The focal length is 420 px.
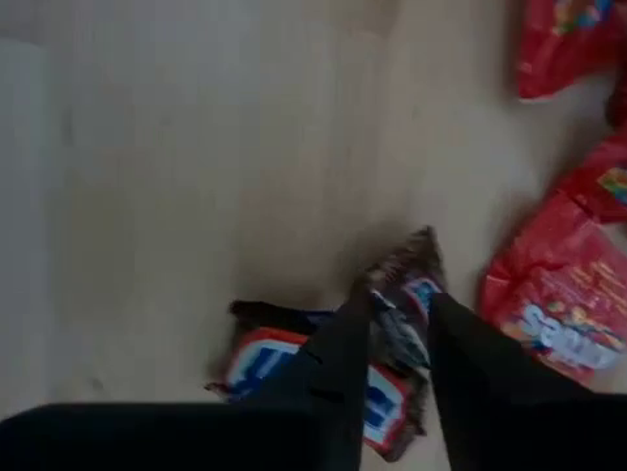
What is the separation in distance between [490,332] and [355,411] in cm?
2.9

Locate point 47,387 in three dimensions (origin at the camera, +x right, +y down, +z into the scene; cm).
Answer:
(-7.8, 4.5, 13.1)

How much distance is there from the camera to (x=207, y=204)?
0.422ft

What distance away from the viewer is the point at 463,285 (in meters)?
0.16

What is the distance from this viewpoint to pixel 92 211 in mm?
122

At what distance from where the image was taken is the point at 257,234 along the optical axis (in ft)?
0.44

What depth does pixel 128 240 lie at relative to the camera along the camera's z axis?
126mm

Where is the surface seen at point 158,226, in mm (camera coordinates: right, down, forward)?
(-45, -2, 127)

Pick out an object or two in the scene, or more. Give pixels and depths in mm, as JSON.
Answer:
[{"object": "dark mini bar", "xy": [402, 295], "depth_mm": 130}]

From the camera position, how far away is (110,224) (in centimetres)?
12.4

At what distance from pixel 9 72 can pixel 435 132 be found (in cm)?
12.0

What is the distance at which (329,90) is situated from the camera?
0.422 feet

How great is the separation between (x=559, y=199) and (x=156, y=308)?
0.14 metres

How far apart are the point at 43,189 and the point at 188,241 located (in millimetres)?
39

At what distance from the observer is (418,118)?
137mm

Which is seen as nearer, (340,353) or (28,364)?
(340,353)

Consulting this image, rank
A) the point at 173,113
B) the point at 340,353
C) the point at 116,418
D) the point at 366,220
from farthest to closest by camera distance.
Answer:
the point at 366,220
the point at 173,113
the point at 340,353
the point at 116,418

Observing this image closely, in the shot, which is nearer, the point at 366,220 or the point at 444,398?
the point at 444,398
